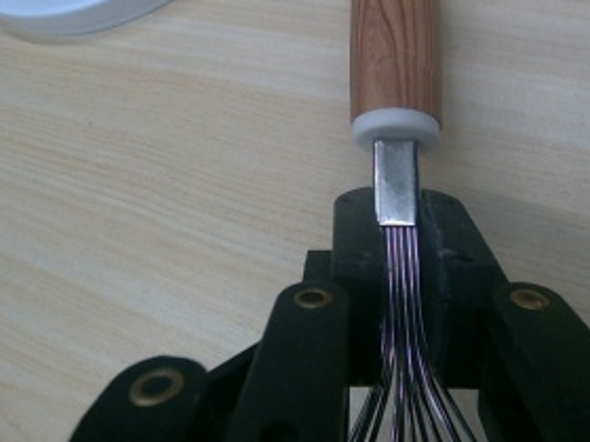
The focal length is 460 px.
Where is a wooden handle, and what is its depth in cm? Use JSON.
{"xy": [395, 55], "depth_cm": 9.3}
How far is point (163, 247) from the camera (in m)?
0.148
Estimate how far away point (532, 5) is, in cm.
12.8
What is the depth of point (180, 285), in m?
0.143
